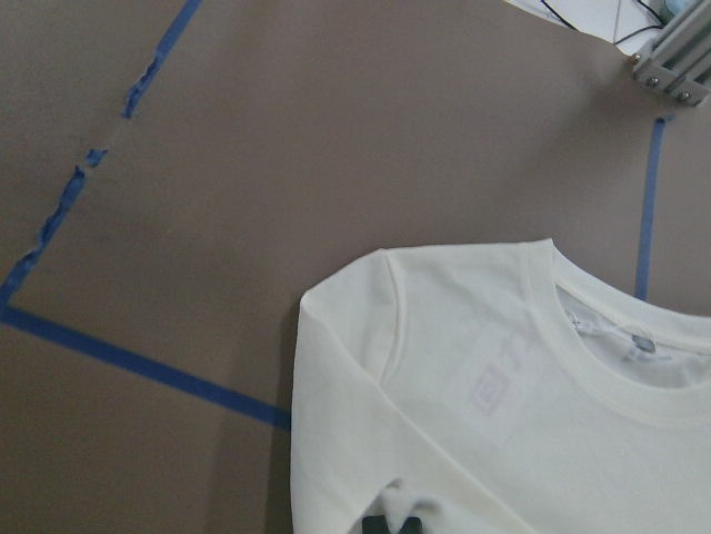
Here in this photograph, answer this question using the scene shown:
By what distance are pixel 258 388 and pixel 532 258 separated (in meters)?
0.215

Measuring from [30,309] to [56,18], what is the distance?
214 millimetres

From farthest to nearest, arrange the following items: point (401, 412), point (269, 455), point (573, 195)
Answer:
point (573, 195) > point (401, 412) > point (269, 455)

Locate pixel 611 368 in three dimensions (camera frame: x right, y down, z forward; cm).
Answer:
(17.8, 6.9, 36.0)

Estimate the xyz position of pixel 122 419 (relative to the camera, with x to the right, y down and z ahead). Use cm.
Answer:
(-12.8, 8.2, 28.4)

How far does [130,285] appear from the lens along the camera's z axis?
31.1 cm

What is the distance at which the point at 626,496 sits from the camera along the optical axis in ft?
1.077

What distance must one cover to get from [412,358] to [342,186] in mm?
129

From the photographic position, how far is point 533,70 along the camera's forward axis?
44.4 cm

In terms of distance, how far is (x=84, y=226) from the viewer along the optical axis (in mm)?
317

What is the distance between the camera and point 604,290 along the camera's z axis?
381 mm

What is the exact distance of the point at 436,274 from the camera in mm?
356

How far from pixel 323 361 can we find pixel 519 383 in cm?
13.3

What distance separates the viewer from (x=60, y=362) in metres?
0.288

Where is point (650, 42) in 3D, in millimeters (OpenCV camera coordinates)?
(256, -198, 447)

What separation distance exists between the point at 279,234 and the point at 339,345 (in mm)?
85

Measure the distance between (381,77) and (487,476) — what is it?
29.8 cm

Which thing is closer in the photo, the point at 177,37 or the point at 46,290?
the point at 46,290

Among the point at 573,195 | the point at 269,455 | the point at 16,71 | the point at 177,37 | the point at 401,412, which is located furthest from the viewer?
the point at 573,195

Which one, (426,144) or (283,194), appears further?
(426,144)

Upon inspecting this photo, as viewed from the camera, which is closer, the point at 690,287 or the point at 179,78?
the point at 179,78

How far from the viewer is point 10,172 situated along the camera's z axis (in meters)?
0.319

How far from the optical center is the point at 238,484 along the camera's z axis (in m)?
0.285
